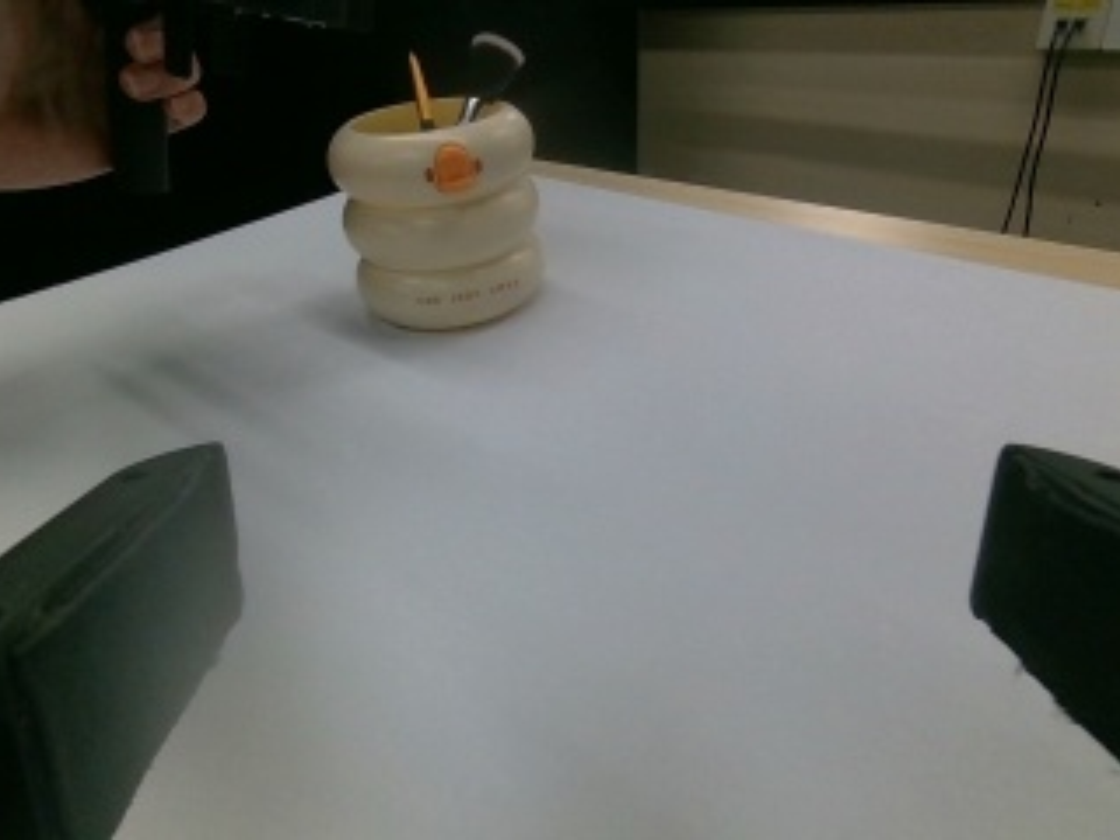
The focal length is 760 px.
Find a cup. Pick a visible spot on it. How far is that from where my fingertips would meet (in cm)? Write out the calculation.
Where the fingertips would meet: pixel (594, 476), depth: about 11.2 cm
Cup: pixel (439, 187), depth: about 34.4 cm
Forward = object depth - fingertip depth = 34.4 - 11.2 = 23.2 cm
Right of the fingertips: about -5.1 cm
Down from the fingertips: about -11.4 cm
Straight-line distance = sqrt(forward^2 + right^2 + down^2) = sqrt(23.2^2 + (-5.1)^2 + (-11.4)^2) = 26.3 cm
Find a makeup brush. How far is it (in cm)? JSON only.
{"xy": [495, 61], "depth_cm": 37.8}
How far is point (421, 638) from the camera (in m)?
0.223
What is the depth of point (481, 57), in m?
0.379
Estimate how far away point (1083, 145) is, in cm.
119.5
